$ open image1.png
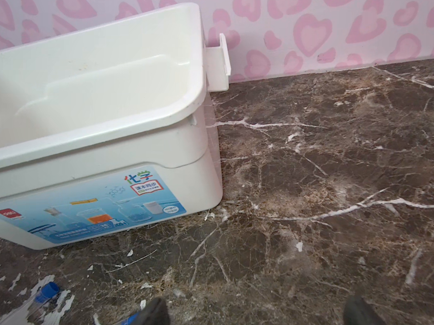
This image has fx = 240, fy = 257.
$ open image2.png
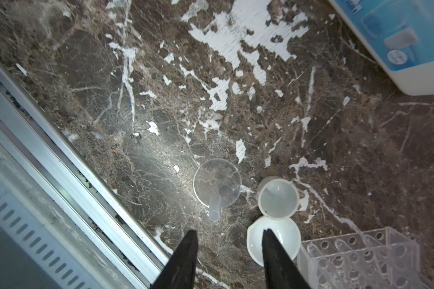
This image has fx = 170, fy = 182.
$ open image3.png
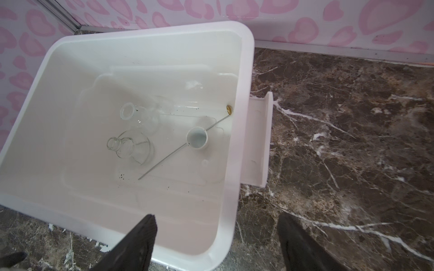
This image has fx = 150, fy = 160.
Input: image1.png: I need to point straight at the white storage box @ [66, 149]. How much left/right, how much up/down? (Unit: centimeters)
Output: left: 14.4cm, up: 1.7cm
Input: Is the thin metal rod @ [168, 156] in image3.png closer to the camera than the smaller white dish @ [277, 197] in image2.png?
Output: no
